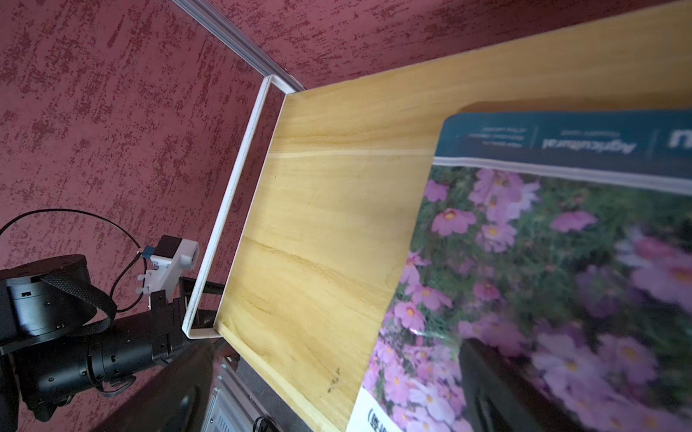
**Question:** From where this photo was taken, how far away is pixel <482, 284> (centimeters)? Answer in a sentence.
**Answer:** I'd estimate 10.0 centimetres.

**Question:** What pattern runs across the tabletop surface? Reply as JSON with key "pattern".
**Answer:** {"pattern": "wood grain"}

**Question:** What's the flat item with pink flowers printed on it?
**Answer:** It looks like a book or magazine with a floral cover.

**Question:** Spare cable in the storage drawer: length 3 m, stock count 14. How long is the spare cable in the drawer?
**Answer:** 3 m

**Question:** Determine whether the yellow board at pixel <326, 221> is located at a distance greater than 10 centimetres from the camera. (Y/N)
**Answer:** Y

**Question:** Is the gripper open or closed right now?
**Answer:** The gripper is open, with its dark fingers spread apart at the bottom of the view.

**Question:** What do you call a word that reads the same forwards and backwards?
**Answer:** It's called a palindrome.

